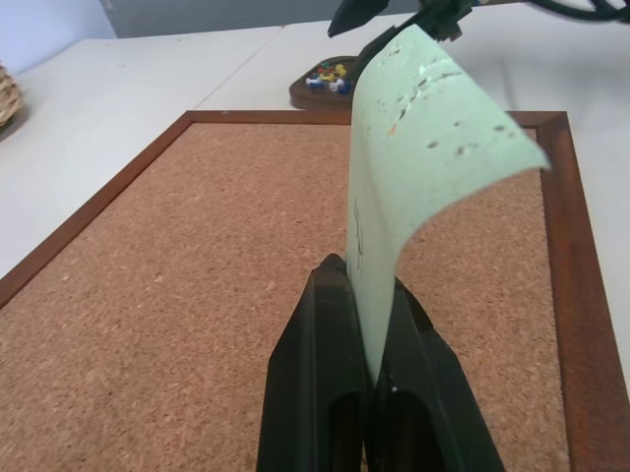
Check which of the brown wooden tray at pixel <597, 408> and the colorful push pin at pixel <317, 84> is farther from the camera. The colorful push pin.
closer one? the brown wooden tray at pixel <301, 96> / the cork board The cork board.
